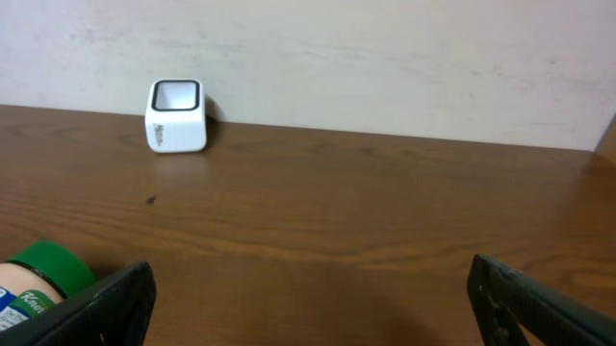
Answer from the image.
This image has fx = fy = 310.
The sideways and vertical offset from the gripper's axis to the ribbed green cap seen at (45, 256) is 19 cm to the left and 8 cm down.
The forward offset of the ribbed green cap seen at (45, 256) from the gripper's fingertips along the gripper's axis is 10 cm.
